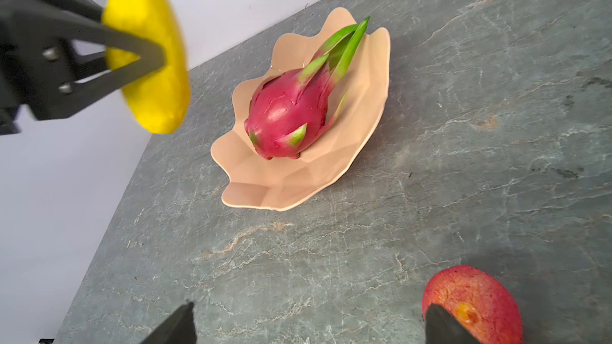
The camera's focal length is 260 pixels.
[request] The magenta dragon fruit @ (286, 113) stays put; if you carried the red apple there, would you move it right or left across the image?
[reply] left
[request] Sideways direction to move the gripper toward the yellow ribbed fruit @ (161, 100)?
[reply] left
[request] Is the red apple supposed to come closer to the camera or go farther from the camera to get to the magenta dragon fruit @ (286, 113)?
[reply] farther
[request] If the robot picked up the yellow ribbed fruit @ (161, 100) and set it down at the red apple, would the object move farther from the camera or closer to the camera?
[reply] closer
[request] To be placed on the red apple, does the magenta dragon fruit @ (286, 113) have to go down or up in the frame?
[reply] down
